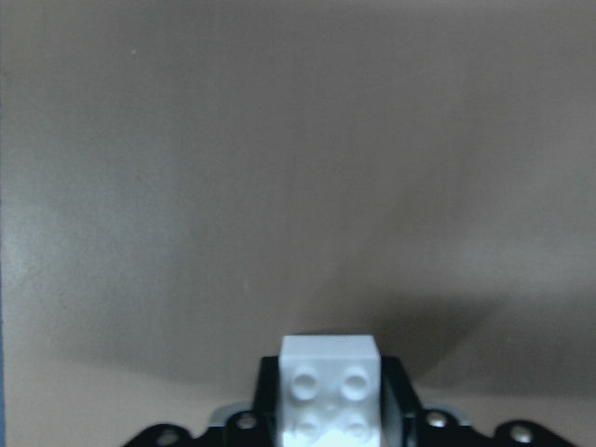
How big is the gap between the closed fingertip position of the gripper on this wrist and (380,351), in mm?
20

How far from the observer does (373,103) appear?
0.15 m

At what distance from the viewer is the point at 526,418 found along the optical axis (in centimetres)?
15.9

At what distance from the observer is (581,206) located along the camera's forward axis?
0.15 meters

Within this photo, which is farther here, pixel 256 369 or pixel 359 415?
pixel 256 369

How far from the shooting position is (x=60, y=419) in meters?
0.17

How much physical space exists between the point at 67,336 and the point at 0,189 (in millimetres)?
60

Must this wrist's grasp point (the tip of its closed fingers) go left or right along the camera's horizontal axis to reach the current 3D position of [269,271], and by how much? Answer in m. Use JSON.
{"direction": "left", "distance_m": 0.024}

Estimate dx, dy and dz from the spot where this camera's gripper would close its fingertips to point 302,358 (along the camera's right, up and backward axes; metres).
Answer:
(-0.012, 0.015, 0.022)

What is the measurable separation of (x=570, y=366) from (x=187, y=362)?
0.462ft

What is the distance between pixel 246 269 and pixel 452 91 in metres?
0.10

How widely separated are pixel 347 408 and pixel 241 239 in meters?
0.07

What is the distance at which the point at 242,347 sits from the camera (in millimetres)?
161

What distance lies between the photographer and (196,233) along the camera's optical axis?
157mm

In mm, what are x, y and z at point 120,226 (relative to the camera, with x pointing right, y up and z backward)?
(-66, -1, -158)

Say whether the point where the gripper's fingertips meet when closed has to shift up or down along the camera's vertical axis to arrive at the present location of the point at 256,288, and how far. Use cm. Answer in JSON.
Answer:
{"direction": "up", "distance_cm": 3.4}

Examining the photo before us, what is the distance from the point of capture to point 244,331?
0.527 ft

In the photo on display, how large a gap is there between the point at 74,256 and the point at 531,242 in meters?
0.17

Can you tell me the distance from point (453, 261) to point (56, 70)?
0.516ft

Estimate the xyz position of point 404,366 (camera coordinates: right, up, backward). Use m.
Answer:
(0.038, -0.052, -0.159)

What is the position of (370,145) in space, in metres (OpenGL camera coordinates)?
(0.024, 0.028, -0.151)

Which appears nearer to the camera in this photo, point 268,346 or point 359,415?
point 359,415

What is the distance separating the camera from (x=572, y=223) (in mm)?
151

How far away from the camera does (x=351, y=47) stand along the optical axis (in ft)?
0.48

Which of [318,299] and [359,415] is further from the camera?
[318,299]
